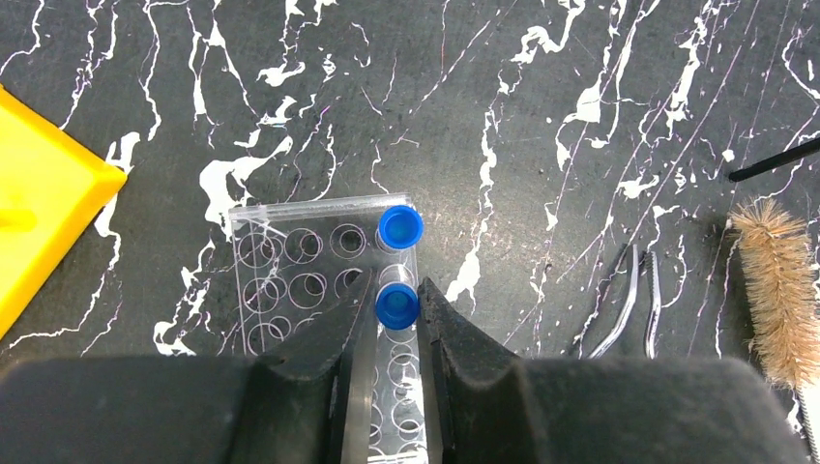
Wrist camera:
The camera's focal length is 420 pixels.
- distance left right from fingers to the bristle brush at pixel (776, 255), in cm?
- About 18.1 centimetres right.
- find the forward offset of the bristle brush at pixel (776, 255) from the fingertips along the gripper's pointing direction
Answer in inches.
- 1.5 inches forward.
